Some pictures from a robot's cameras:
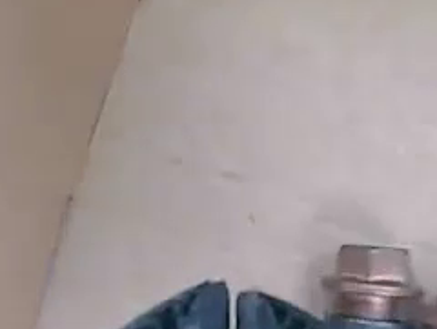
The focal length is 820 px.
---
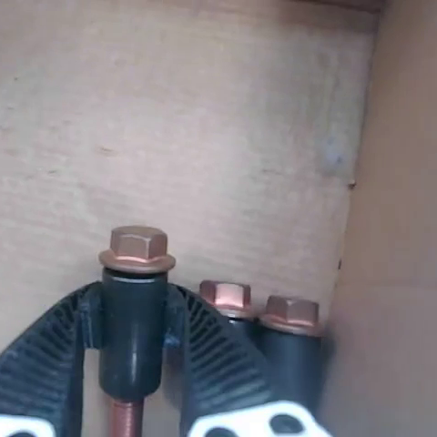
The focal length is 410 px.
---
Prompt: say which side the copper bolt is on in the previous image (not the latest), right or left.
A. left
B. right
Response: B

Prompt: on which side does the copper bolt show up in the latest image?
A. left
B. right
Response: A

